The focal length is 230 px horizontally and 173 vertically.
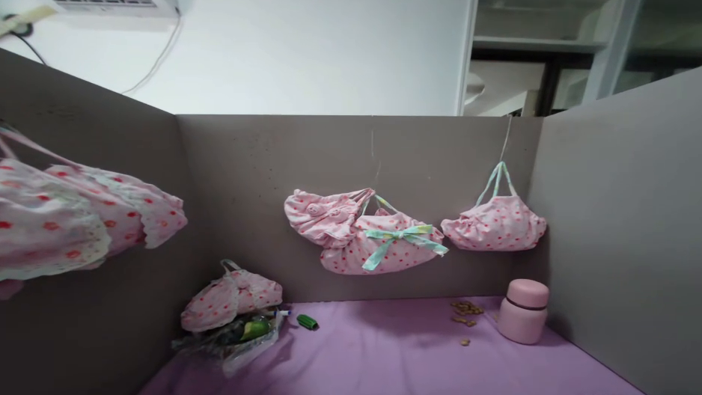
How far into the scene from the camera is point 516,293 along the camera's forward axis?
0.422 m

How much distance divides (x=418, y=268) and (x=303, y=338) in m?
0.356

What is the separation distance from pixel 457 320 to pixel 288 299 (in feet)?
1.433

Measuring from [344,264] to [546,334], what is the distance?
489mm

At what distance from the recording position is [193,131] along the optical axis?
531 mm

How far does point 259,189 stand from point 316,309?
16.64 inches

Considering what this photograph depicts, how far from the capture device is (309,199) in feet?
1.654

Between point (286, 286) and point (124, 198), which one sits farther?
point (286, 286)

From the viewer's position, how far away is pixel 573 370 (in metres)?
0.331

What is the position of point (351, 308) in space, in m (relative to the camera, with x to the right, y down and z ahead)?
(0.001, 0.386, 0.554)

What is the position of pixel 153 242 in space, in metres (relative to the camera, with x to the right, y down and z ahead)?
(-0.234, 0.072, 0.279)

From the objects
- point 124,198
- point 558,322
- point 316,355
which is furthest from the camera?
point 558,322

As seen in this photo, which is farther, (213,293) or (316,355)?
(213,293)

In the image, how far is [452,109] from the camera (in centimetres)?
216.4

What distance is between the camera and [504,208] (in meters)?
0.481

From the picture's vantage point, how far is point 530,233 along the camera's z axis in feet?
1.568

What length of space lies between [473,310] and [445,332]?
132mm

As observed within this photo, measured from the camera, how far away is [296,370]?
13.88 inches

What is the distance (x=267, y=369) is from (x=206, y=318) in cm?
16.9

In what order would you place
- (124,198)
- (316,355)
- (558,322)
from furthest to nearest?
(558,322), (316,355), (124,198)

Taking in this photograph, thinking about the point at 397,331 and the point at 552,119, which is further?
the point at 552,119

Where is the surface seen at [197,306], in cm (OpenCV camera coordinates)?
(-29.7, 28.2, 42.3)

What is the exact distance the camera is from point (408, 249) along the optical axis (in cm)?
43.4
